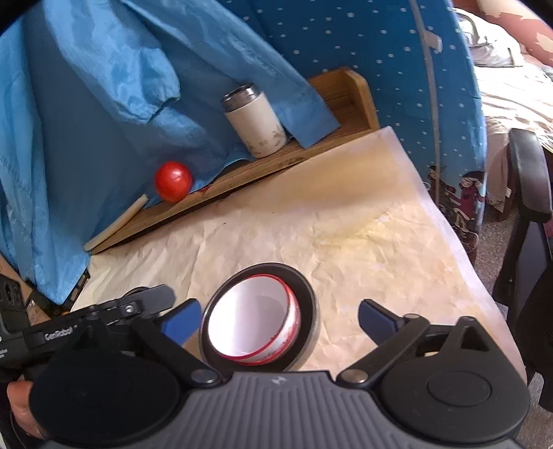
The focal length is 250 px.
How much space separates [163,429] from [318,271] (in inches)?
10.49

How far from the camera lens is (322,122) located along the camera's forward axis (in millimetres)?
355

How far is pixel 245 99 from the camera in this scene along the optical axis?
0.328 metres

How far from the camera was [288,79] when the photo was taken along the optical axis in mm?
342

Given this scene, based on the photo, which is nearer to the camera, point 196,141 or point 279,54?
point 279,54

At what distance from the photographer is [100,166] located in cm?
43.8

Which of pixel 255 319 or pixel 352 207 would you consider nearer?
pixel 255 319

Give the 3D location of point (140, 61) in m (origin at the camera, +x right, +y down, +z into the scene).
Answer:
(-0.206, -0.265, 0.271)

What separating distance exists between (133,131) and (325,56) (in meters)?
0.351

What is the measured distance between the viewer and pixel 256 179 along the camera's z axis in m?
0.416

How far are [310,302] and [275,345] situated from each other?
0.049 metres

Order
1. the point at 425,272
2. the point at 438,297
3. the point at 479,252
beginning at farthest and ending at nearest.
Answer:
the point at 479,252 → the point at 425,272 → the point at 438,297

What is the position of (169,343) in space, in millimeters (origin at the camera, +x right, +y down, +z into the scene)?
(-34, 32, 69)

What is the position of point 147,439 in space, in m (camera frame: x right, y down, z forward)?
(-0.025, 0.039, 0.033)

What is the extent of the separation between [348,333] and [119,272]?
534mm

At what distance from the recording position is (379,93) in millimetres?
367

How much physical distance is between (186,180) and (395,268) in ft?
1.180

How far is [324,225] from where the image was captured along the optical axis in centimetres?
34.0

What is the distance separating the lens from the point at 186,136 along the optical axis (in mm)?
400

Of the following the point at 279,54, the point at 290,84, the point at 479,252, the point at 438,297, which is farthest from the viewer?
the point at 479,252

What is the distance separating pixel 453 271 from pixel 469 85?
1.059 ft

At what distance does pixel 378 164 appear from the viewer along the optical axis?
30.0 cm

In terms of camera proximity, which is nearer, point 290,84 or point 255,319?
point 255,319
